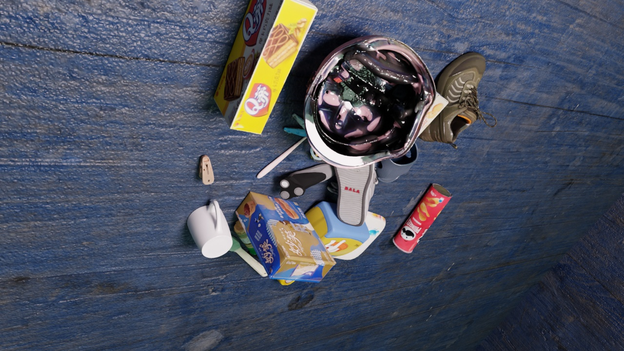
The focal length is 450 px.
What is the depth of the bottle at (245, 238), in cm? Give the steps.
Edge pixels: (235, 223), (255, 255)
Physical span across the line of sight ≈ 9.1 cm
Span in the image = √((255 - 235)² + (255 - 223)²) = 38 px
Depth = focal length · physical span / span in the image = 450 · 9.1 / 38 = 107.8 cm
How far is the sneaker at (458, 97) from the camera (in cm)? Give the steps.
Edge pixels: (455, 58), (454, 147)
Physical span across the line of sight ≈ 20.2 cm
Span in the image = √((455 - 454)² + (147 - 58)²) = 89 px
Depth = focal length · physical span / span in the image = 450 · 20.2 / 89 = 102.1 cm
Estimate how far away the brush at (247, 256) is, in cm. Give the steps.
Edge pixels: (232, 240), (267, 276)
Physical span across the line of sight ≈ 12.6 cm
Span in the image = √((267 - 232)² + (276 - 240)²) = 50 px
Depth = focal length · physical span / span in the image = 450 · 12.6 / 50 = 113.4 cm
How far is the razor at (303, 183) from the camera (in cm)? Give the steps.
Edge pixels: (280, 195), (330, 165)
Physical span across the line of sight ≈ 13.6 cm
Span in the image = √((330 - 280)² + (195 - 165)²) = 58 px
Depth = focal length · physical span / span in the image = 450 · 13.6 / 58 = 105.5 cm
